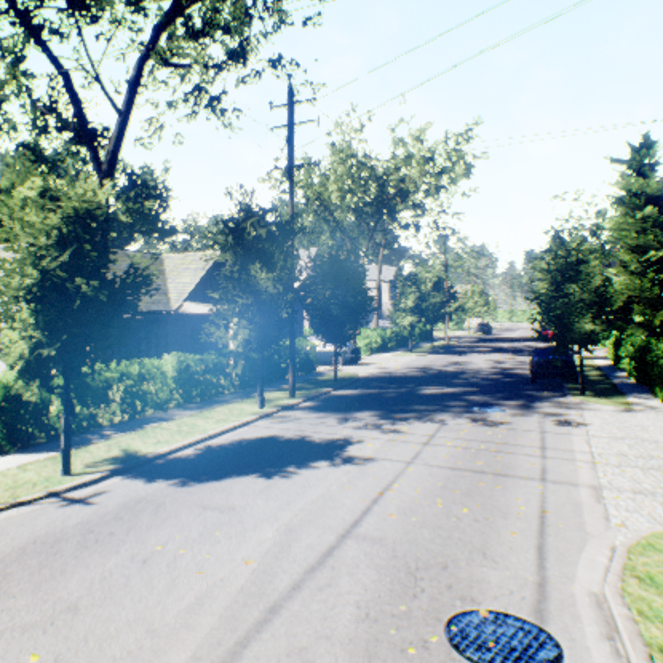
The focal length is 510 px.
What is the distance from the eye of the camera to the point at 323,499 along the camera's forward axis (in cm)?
968

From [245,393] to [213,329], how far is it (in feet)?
15.1

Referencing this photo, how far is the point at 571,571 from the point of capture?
7.38m

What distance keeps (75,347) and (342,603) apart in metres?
6.70

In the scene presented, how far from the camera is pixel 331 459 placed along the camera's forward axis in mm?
12203

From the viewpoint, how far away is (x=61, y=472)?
10266 mm

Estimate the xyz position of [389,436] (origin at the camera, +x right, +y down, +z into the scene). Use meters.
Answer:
(1.48, 2.79, 14.41)

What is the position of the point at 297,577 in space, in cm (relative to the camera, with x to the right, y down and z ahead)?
(-48, 314, 691)

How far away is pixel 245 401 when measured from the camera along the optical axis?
18.9 m

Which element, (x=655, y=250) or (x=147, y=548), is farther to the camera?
(x=655, y=250)

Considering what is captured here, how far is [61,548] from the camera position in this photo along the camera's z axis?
7.42 m

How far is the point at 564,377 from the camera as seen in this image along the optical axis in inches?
947

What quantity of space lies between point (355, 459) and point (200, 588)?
6.09 meters

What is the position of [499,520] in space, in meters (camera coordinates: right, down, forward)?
(2.68, 3.02, 8.96)

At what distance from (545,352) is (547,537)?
59.4ft

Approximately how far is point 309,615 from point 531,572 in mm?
3119

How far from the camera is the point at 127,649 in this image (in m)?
5.36

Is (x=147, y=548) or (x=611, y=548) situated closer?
(x=147, y=548)

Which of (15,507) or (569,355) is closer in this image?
(15,507)

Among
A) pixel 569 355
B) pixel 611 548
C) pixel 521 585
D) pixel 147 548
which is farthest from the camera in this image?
pixel 569 355

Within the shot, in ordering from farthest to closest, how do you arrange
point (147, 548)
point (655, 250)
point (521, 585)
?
point (655, 250) → point (147, 548) → point (521, 585)

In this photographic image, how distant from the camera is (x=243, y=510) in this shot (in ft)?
29.8

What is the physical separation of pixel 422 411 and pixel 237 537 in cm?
1097
